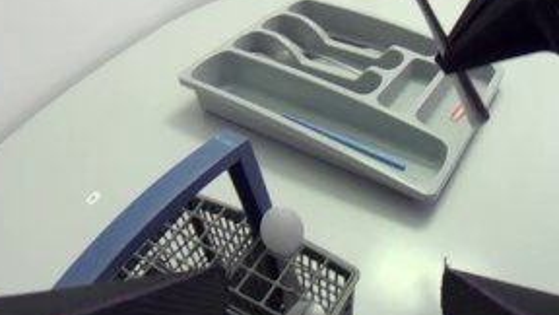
I want to know how far point (105, 59) is from the camera.
It's roughly 76.7 centimeters from the lens.

I want to know how far point (235, 164) is from the camera.
It's roughly 24.4 centimeters from the lens.

I want to know how far point (241, 4) is from the camera.
It's roughly 84.7 centimeters from the lens.

I want to know how far point (74, 265) is from the camera.
It's roughly 17.0 centimeters from the lens.

